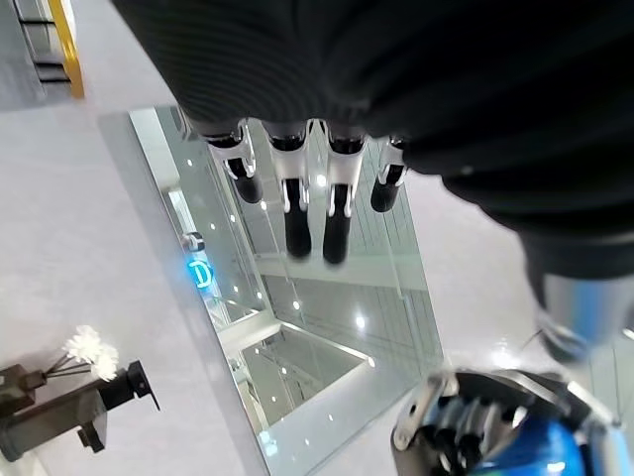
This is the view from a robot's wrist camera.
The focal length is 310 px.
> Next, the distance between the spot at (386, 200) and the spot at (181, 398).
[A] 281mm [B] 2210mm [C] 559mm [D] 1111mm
C
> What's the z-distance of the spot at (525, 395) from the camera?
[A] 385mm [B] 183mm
B
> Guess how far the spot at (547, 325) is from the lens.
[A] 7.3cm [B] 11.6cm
B
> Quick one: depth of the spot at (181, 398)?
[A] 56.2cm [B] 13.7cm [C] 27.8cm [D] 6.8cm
A
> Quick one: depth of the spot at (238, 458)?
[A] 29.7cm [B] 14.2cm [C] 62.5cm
C
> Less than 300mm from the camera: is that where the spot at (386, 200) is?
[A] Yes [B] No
A
